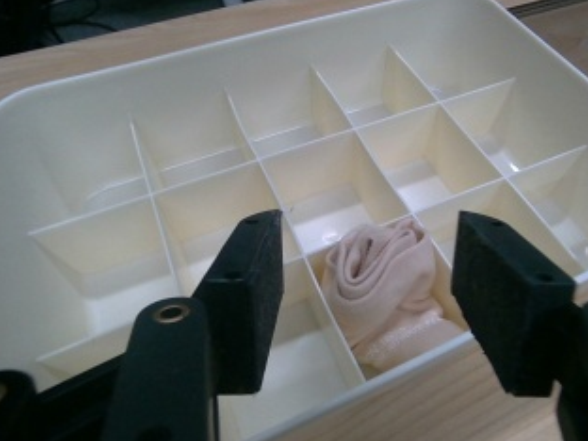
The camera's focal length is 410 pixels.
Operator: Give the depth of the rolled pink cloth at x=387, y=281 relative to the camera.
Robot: About 0.170 meters.
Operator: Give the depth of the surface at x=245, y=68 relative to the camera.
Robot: About 0.248 meters.
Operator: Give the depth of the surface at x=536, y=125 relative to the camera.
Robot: About 0.241 meters.
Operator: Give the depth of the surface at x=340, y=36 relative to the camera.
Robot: About 0.253 meters.
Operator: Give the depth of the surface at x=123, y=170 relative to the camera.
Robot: About 0.269 meters.
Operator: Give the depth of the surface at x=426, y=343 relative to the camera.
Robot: About 0.175 meters.
